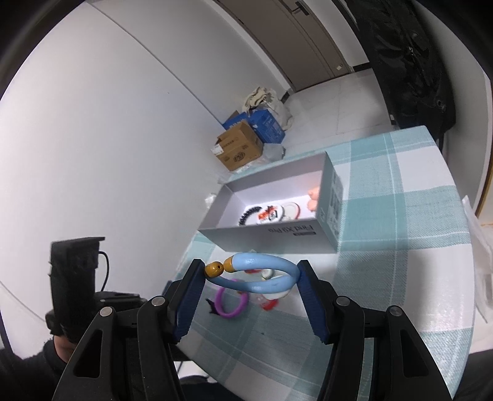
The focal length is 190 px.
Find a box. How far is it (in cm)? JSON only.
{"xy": [238, 145], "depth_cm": 112.9}
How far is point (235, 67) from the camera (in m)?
1.494
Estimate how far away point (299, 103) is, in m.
1.773
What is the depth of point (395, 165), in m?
0.189
